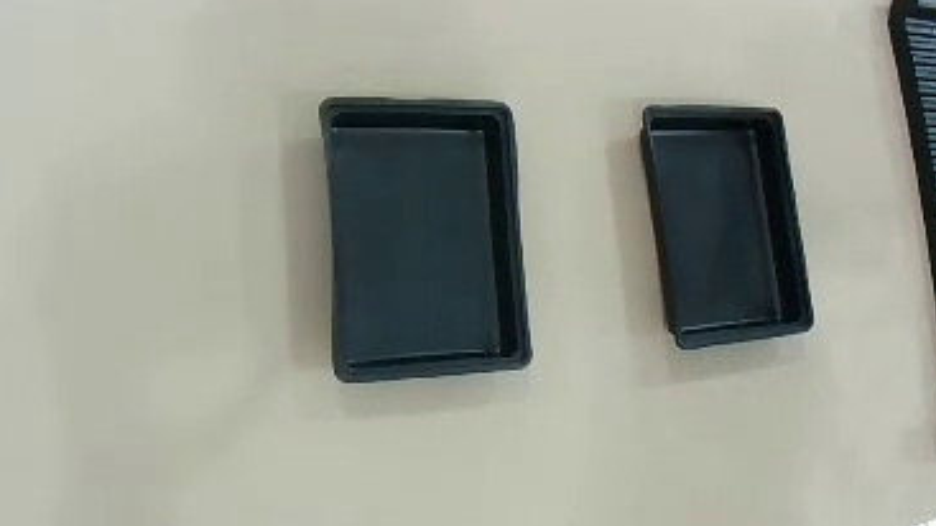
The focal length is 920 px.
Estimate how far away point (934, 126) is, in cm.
81.6
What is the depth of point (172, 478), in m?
0.57
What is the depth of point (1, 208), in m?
0.53
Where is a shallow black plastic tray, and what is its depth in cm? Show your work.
Position in the image: (424, 172)
Edges: (332, 241), (518, 233)
Size in pixels = √((518 − 332)² + (241 − 233)²) = 186 px
Actual size ≈ 13.0 cm
Distance = focal length × actual size ÷ size in pixels = 920 × 13.0 ÷ 186 = 64.3 cm
